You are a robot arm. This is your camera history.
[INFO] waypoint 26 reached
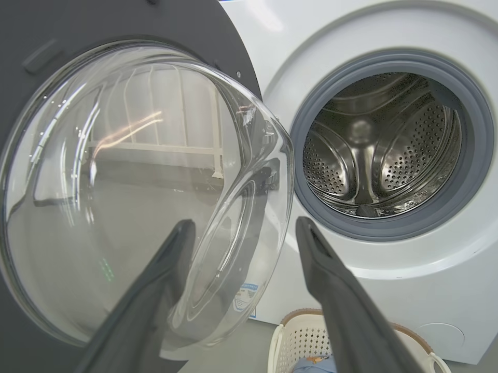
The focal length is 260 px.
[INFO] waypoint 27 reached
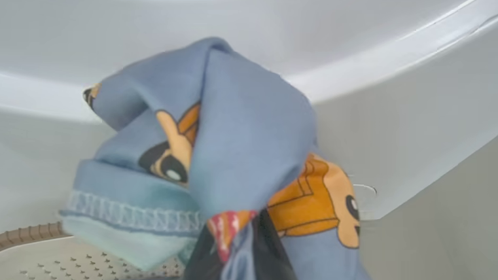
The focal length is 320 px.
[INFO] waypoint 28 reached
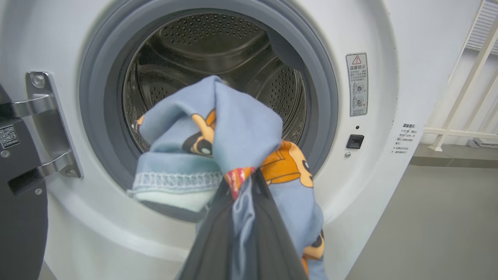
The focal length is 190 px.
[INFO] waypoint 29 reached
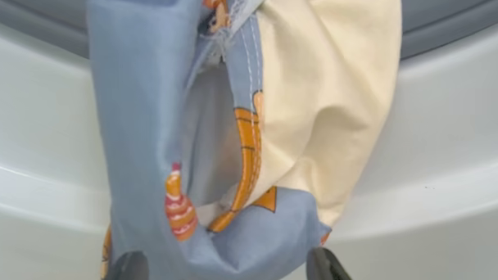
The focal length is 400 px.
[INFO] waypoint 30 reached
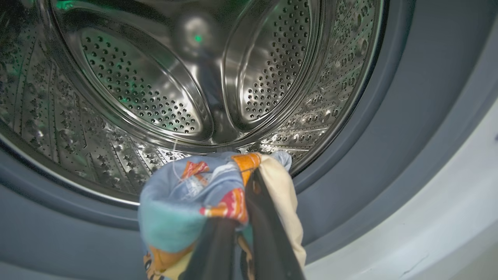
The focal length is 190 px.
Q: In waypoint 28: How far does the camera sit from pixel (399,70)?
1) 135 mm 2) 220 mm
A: 2
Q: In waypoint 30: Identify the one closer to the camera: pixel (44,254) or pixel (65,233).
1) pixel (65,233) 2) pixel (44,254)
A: 2
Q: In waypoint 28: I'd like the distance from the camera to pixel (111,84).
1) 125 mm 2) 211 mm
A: 2
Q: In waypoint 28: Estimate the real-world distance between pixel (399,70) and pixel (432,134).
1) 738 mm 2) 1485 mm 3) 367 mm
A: 2
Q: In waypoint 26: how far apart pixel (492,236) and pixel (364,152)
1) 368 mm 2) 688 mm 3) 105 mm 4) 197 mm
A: 1
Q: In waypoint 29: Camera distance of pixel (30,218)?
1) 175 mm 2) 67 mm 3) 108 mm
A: 1
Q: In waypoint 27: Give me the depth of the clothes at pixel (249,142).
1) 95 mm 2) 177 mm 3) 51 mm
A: 1
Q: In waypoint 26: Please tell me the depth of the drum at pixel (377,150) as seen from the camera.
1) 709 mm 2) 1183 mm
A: 1
